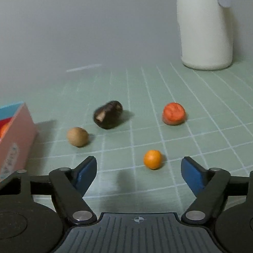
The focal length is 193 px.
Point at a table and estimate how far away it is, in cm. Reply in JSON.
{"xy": [242, 116], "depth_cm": 24.6}
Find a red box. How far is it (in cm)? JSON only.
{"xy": [18, 139], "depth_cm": 21.6}
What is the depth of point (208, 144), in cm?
21.2
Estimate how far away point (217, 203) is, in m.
0.07
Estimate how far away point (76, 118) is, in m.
0.31
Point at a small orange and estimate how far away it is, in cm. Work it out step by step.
Location: (152, 159)
Opposite edges: (143, 160), (163, 160)
Size in pixels = 163 - 143 = 20 px
Actual size ≈ 2.0 cm
Distance = focal length × actual size / size in pixels = 193 × 2.0 / 20 = 19.3 cm
